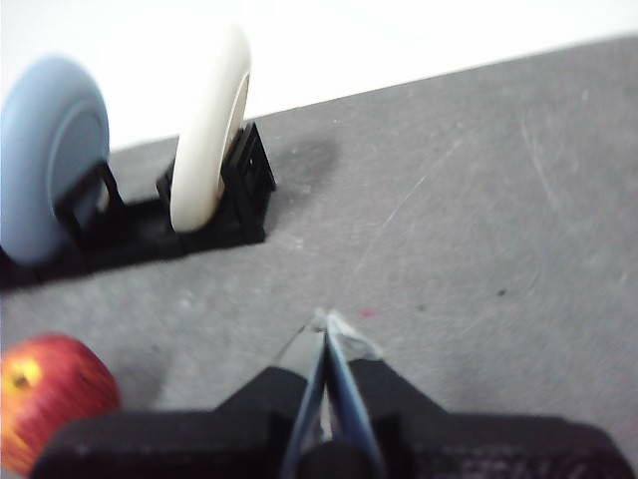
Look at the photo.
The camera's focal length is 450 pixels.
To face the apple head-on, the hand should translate 148 mm left and 91 mm down.
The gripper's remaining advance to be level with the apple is 86 mm.
